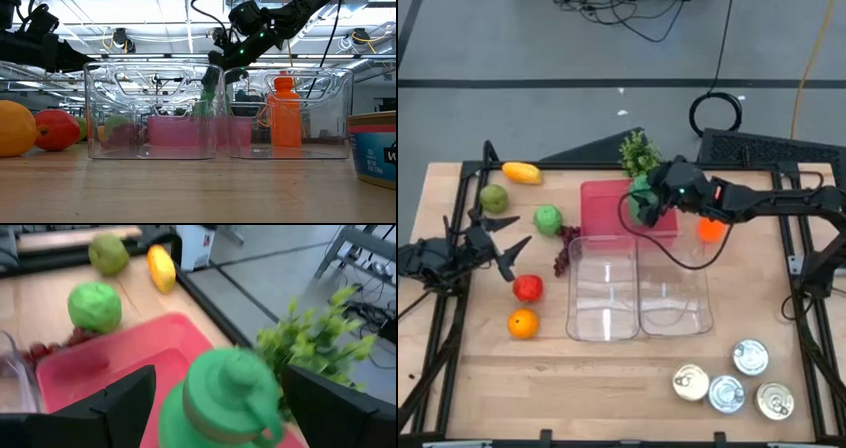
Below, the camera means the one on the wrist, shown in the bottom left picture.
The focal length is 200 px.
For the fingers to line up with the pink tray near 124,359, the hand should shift 4.6 inches to the left.
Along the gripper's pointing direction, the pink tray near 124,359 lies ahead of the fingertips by 6.3 inches.
